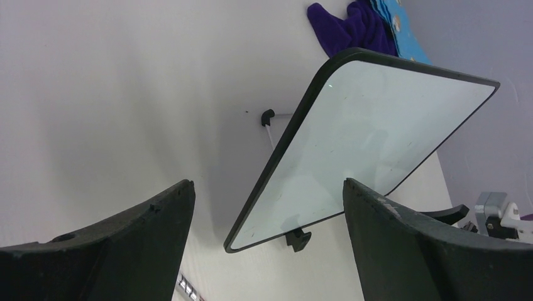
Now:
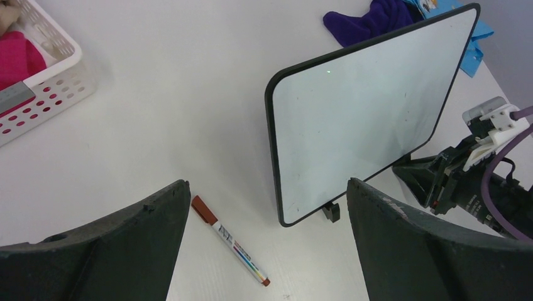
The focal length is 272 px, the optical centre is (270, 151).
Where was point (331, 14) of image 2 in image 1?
[317, 6]
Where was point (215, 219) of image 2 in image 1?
hidden
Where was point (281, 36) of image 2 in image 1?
[264, 16]
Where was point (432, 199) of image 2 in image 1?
hidden
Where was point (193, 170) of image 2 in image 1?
[142, 192]
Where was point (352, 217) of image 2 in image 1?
on the gripper
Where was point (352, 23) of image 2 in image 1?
[339, 25]
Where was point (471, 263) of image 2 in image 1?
on the gripper
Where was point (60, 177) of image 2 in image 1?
out of view
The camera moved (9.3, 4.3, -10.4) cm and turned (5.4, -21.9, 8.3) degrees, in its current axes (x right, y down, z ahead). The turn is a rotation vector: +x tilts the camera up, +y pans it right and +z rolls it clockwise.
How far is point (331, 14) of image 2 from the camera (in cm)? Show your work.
In image 1: (317, 6)
Lens distortion: small
With the camera's turn undone = (317, 6) rotated by (-5.4, 21.9, -8.3) degrees = (409, 7)
Shift in x = 409 - 331 = 78 px
Pixels from centre = 409 - 270 = 139 px
Depth = (focal length · move right - pixels from centre · move ahead) / shift = (272 · 9.3 - 139 · (-10.4)) / 78 = (2529.6 - (-1445.6)) / 78 = 3975.2 / 78 = 51.0 cm
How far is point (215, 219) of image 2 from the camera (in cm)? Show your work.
In image 1: hidden, so can't triangulate
Depth by eye ≈ 34.1 cm
